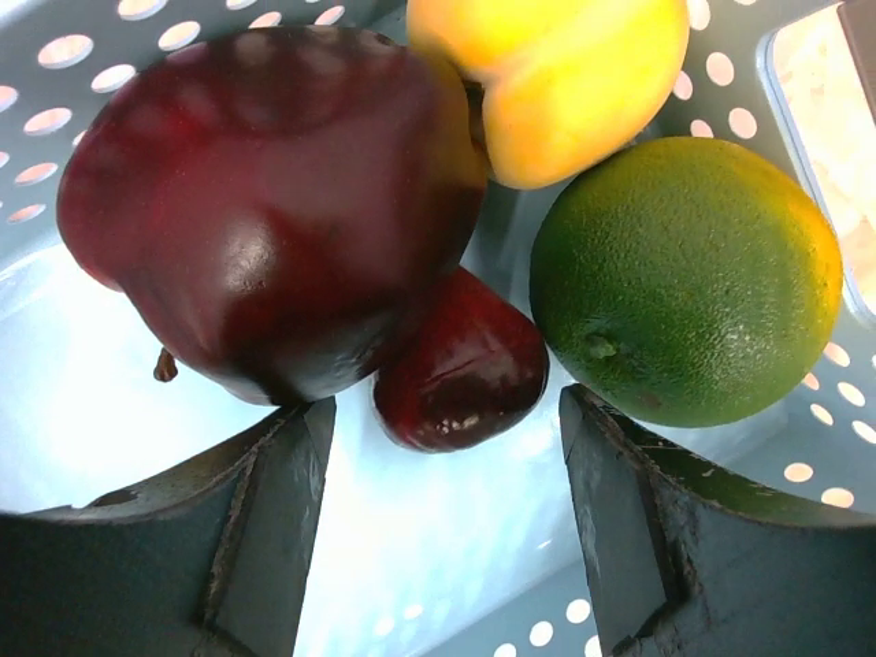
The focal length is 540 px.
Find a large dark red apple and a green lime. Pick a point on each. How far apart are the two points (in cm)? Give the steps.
Large dark red apple: at (262, 205), depth ≈ 9.1 cm
Green lime: at (685, 281), depth ≈ 11.6 cm
Gap across the image ≈ 8.4 cm
Depth gap = 11.6 − 9.1 = 2.5 cm
Total distance = √(gap across the image² + depth gap²) = √(8.4² + 2.5²) = 8.8 cm
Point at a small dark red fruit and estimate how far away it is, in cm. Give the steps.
Location: (460, 377)
Edges: (416, 448), (512, 306)
Size in pixels = √((512 − 416)² + (448 − 306)²) = 171 px
Real size ≈ 4.4 cm
Distance = focal length × real size / size in pixels = 540 × 4.4 / 171 = 13.9 cm
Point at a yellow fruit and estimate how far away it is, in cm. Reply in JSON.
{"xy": [553, 74], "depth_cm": 11.3}
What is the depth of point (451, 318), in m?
0.13
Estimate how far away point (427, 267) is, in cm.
10.7
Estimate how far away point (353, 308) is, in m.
0.10
